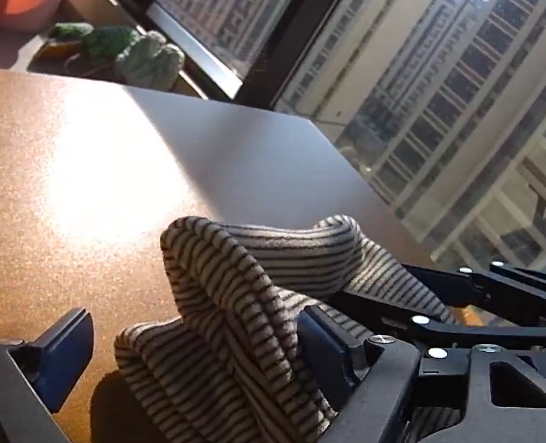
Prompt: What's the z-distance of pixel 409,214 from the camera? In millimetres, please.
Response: I'd estimate 1106 millimetres.

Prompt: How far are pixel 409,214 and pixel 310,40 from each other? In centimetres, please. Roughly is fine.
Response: Somewhere around 49 centimetres.

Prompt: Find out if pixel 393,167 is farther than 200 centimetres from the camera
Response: nope

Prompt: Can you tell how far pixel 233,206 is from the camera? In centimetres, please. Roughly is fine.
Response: Depth: 30 centimetres.

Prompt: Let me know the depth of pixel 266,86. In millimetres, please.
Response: Roughly 1220 millimetres.

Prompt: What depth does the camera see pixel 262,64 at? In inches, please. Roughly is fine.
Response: About 47 inches.

